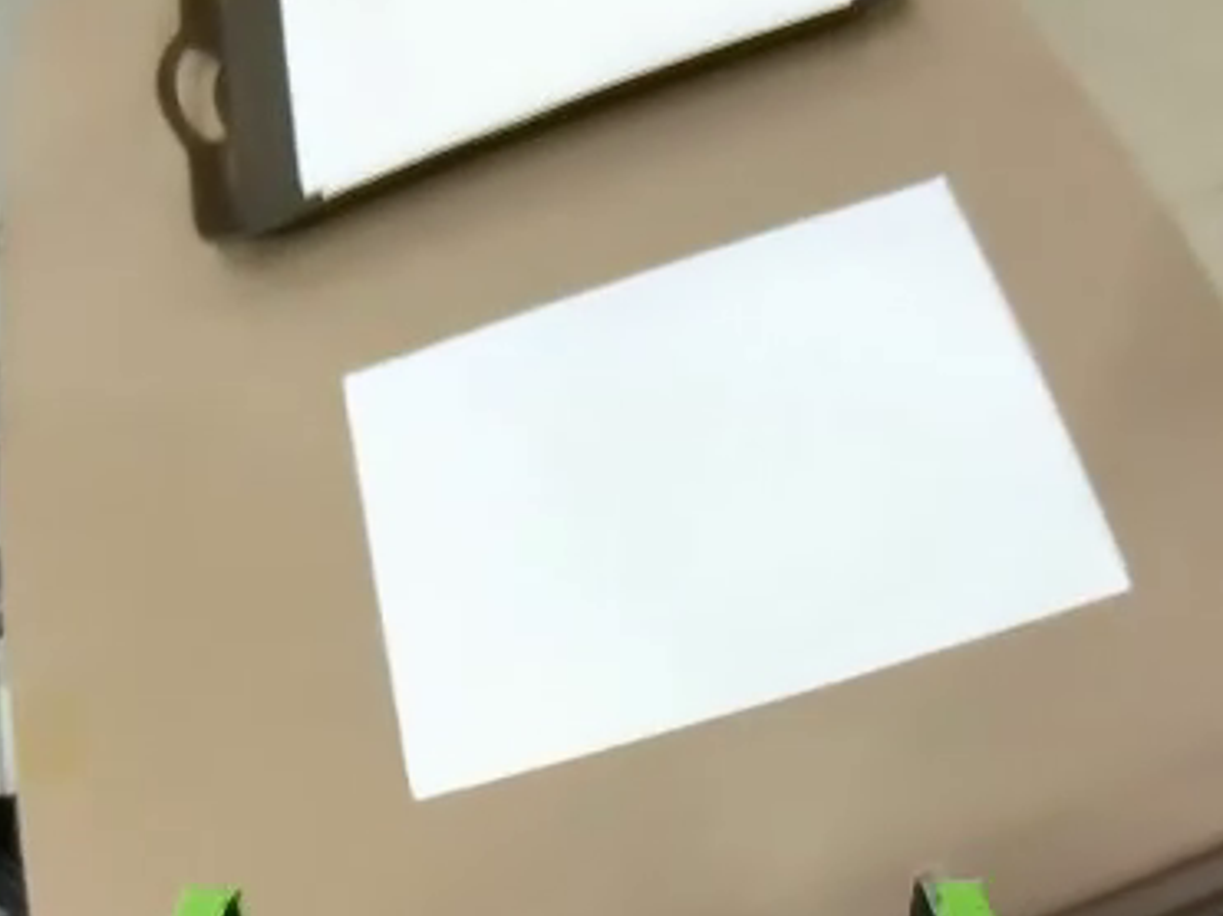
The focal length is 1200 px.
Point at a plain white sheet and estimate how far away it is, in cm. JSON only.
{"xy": [759, 472], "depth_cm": 42.6}
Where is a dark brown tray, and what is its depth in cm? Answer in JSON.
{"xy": [242, 153], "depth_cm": 56.7}
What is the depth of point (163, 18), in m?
0.65
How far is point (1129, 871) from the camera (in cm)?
33.8
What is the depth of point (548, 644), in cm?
43.5
